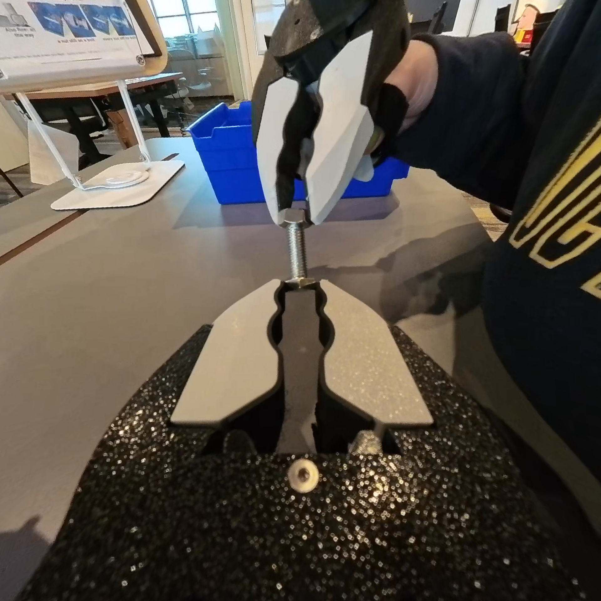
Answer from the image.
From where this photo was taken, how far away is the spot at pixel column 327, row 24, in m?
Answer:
0.138 m
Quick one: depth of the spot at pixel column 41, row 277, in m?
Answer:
0.291 m
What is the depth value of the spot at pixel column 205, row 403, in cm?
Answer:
6.7 cm
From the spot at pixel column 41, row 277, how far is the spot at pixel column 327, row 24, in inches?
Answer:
14.6 in
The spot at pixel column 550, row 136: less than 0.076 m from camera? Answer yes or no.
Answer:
no
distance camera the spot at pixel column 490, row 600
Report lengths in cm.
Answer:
3.7 cm
